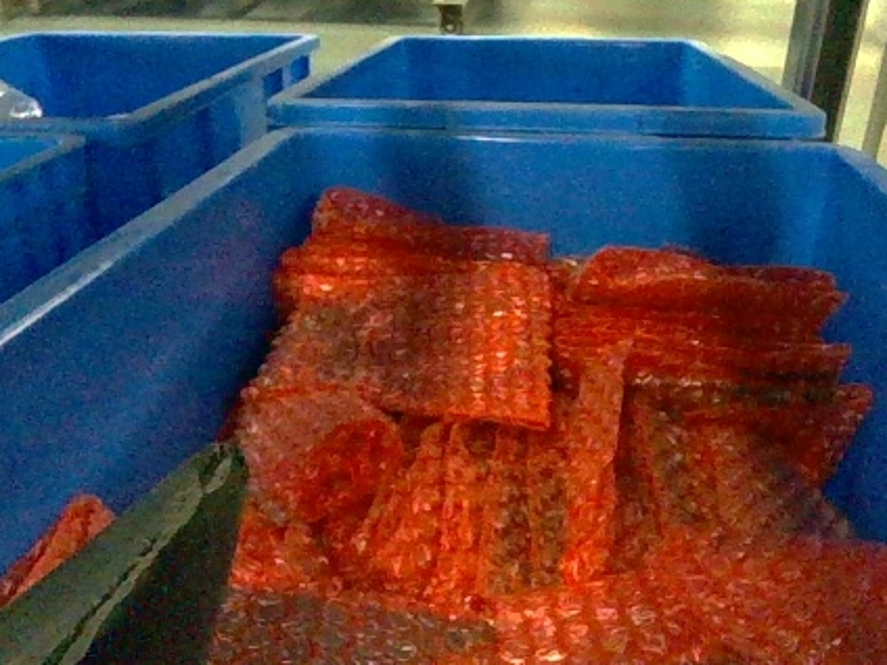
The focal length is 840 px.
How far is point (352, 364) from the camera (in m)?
0.39
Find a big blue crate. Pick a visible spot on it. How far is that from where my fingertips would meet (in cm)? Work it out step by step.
Where the fingertips would meet: pixel (576, 465), depth ~ 10.1 cm
Big blue crate: pixel (431, 82), depth ~ 94.3 cm
Ahead = object depth - fingertip depth = 94.3 - 10.1 = 84.2 cm
Right of the fingertips ~ -8.7 cm
Down from the fingertips ~ -24.0 cm
Distance = sqrt(ahead**2 + right**2 + down**2) = sqrt(84.2**2 + (-8.7)**2 + (-24.0)**2) = 88.0 cm
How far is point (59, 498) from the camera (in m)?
0.28
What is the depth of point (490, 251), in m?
0.48
